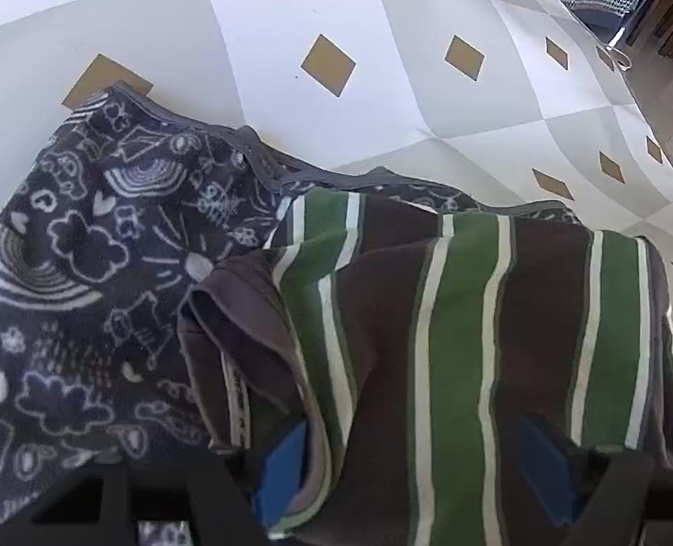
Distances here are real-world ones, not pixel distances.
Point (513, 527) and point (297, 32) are 381 millimetres apart.
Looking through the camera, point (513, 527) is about 169 millimetres away.
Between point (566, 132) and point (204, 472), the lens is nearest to point (204, 472).
